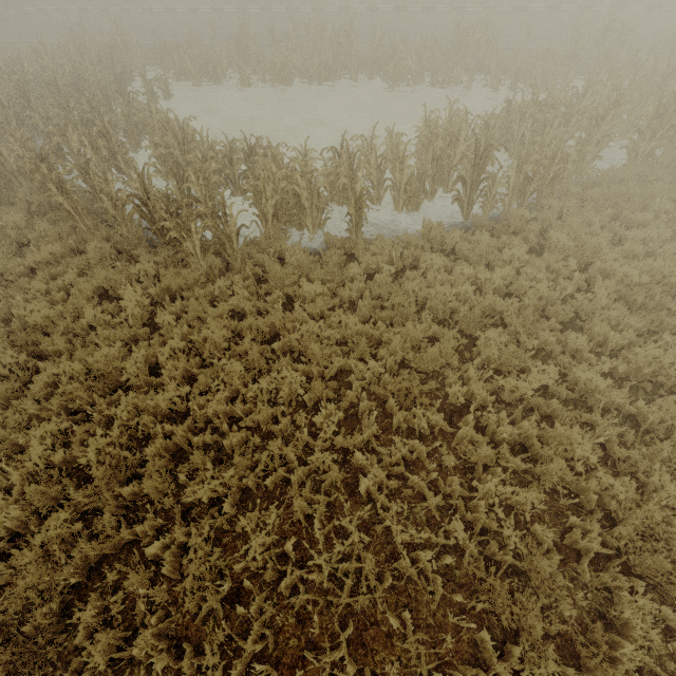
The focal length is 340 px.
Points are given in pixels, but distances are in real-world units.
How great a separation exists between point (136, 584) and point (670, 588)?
19.1ft

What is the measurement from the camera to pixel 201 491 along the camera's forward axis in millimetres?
4102

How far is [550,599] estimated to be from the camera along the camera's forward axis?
3.89 metres

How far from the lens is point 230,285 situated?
746 centimetres

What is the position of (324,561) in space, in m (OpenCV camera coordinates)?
(-0.15, 2.56, 3.87)

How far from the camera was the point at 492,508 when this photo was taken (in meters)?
4.26

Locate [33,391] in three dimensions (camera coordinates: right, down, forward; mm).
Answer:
(-4987, 873, 5531)

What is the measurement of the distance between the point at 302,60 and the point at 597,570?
21.4m

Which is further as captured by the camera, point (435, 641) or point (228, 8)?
point (228, 8)

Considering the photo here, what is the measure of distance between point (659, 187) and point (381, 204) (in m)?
7.37

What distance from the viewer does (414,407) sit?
5484mm

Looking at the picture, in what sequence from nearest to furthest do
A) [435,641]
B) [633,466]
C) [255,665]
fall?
[255,665]
[435,641]
[633,466]

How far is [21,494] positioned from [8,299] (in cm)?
454

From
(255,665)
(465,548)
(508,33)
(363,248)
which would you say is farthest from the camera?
(508,33)

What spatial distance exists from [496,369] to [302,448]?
3584 mm

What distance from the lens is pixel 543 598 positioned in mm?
3559

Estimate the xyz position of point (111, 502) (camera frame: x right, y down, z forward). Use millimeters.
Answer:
(-2956, 2143, 4410)

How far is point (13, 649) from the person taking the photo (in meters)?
3.37

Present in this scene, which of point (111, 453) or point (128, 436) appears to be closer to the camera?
point (111, 453)

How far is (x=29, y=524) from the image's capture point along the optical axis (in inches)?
167

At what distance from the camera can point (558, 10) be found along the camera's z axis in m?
22.4

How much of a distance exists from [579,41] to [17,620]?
24.8 meters

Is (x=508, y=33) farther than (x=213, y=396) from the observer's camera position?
Yes
